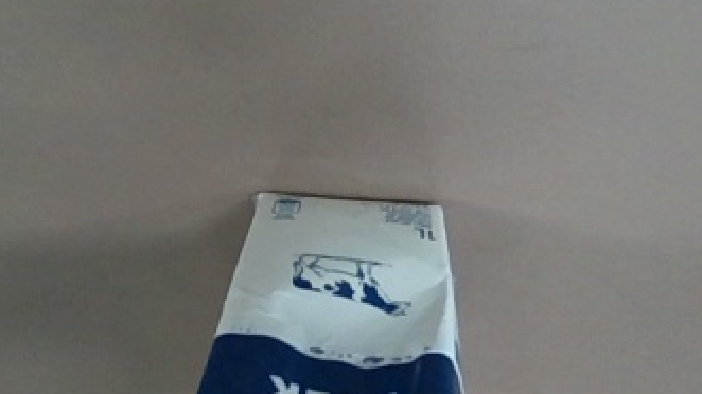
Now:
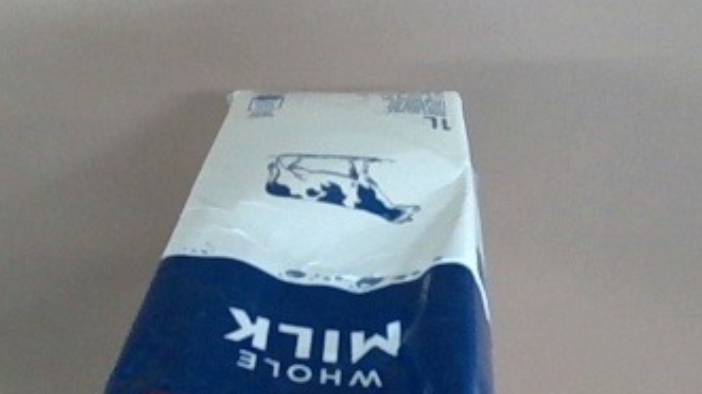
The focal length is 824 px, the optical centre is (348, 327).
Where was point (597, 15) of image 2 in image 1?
[662, 11]
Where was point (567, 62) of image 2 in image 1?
[623, 61]
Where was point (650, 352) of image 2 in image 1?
[679, 384]
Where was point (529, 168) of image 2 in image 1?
[569, 175]
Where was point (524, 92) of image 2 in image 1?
[573, 90]
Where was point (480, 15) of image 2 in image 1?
[532, 0]
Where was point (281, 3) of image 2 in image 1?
out of view
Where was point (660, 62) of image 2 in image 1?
out of view
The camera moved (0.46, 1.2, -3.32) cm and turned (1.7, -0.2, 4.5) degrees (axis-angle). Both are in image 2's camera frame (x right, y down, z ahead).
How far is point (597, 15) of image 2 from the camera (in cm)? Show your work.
In image 1: (662, 11)
Lens distortion: small
With the camera's turn undone = (662, 11) rotated by (-1.7, 0.2, -4.5) degrees = (637, 15)
Parallax in x = 637 − 597 = 40 px
Pixels from centre = 637 − 348 = 289 px
Depth = (focal length × move right − pixels from centre × move ahead) ÷ parallax = (824 × 0.46 − 289 × (-3.32)) ÷ 40 = (379.04 − (-959.48)) ÷ 40 = 1338.52 ÷ 40 = 33.5 cm
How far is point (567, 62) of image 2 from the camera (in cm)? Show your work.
In image 1: (623, 61)
Lens distortion: small
With the camera's turn undone = (623, 61) rotated by (-1.7, 0.2, -4.5) degrees = (603, 67)
Parallax in x = 603 − 567 = 36 px
Pixels from centre = 603 − 348 = 255 px
Depth = (focal length × move right − pixels from centre × move ahead) ÷ parallax = (824 × 0.46 − 255 × (-3.32)) ÷ 36 = (379.04 − (-846.6)) ÷ 36 = 1225.64 ÷ 36 = 34.0 cm
